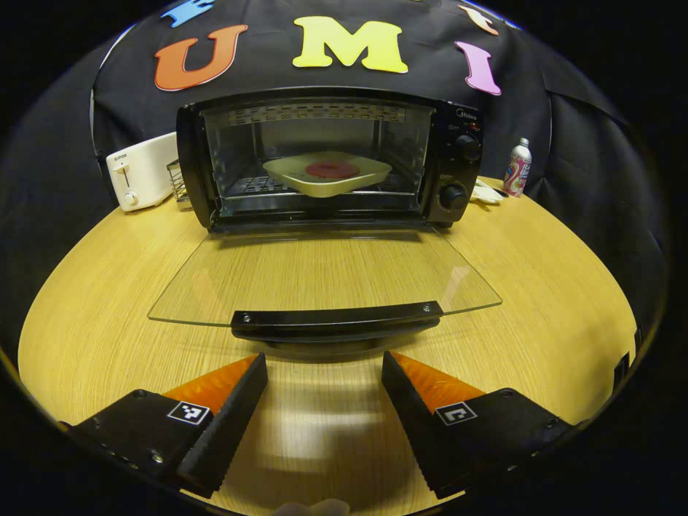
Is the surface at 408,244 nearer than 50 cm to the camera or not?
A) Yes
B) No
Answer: A
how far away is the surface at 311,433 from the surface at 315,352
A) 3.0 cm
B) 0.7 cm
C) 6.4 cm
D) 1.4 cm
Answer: C
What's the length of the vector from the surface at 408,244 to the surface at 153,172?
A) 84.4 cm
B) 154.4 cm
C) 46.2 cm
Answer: C
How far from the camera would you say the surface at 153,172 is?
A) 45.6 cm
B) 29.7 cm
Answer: B
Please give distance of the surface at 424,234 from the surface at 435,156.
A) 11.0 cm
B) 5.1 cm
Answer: A
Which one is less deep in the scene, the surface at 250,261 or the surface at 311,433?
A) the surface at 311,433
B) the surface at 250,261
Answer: A
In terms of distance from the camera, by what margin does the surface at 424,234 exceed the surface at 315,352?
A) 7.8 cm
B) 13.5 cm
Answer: B
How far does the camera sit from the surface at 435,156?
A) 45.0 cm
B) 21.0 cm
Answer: B
